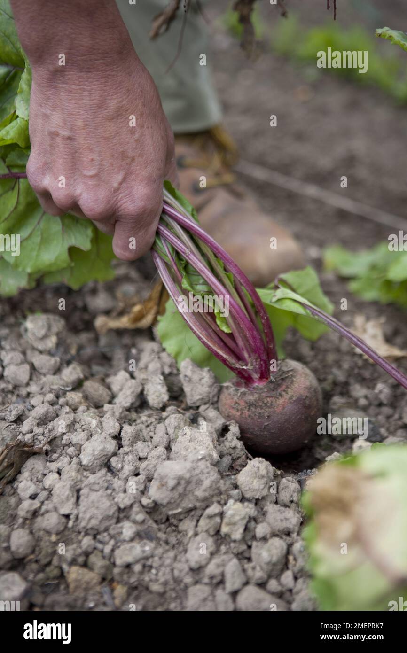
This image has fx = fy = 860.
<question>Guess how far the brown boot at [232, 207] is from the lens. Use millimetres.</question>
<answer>Roughly 875 mm from the viewpoint.</answer>
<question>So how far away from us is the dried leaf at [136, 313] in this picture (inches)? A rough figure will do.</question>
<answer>29 in.</answer>
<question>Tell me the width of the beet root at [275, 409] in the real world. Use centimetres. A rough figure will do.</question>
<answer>I'd put it at 7 cm.</answer>
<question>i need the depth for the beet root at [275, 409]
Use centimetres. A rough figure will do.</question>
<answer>Maybe 64 cm.</answer>
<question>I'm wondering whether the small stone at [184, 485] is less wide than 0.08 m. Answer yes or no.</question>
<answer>yes</answer>
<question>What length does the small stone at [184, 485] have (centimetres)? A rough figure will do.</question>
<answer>Around 5 cm, longest side.</answer>
